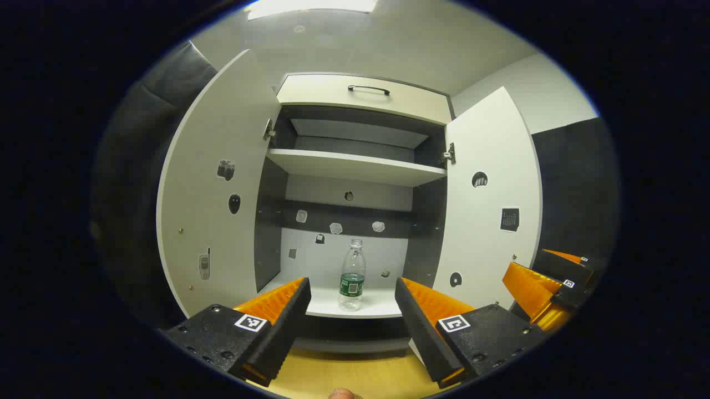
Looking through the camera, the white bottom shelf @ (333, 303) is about 42 cm away.
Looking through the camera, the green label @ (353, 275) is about 39 cm away.
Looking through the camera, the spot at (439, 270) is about 37 cm away.
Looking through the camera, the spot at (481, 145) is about 27 cm away.
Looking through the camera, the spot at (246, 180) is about 31 cm away.
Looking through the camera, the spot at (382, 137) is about 59 cm away.
